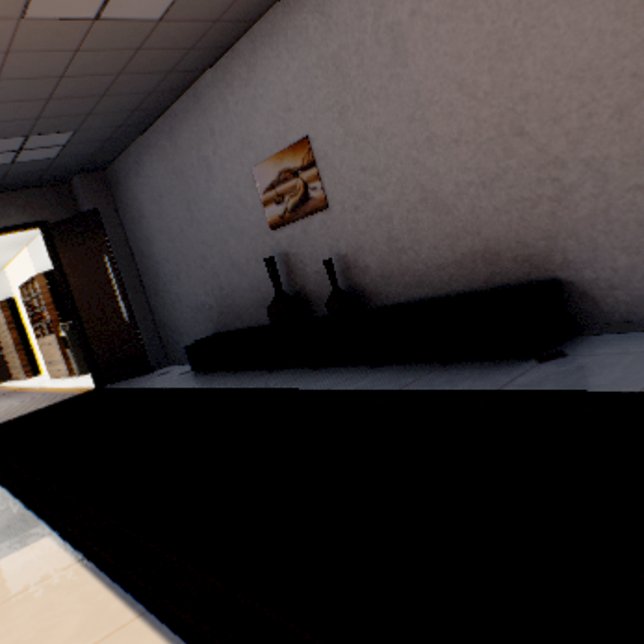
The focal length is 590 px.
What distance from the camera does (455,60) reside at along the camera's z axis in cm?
372

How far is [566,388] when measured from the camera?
109 inches

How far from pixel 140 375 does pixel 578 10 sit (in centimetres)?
734

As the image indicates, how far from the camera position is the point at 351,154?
4704 mm

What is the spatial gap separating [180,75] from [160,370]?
441 cm

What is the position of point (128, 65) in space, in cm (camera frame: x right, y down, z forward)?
(-169, -226, 527)

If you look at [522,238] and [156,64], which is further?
[156,64]

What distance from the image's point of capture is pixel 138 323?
29.1ft

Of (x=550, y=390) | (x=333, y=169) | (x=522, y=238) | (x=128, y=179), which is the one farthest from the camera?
(x=128, y=179)

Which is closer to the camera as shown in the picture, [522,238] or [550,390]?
[550,390]

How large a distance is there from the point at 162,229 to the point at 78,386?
3.69 m

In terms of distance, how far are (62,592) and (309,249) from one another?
3737mm

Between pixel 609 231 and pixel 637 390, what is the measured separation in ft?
3.86

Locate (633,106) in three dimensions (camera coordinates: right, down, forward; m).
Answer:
(1.62, -1.12, 2.99)

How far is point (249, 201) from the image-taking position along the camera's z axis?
6048mm

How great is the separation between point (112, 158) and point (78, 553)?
669 centimetres

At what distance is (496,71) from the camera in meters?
3.52

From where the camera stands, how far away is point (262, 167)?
5.66 m

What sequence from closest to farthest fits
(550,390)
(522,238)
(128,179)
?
1. (550,390)
2. (522,238)
3. (128,179)

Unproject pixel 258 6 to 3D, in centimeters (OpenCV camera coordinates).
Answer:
(-50, -257, 481)

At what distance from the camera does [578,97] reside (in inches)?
126

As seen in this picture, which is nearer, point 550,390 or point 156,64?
point 550,390

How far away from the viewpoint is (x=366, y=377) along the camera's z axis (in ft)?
14.0
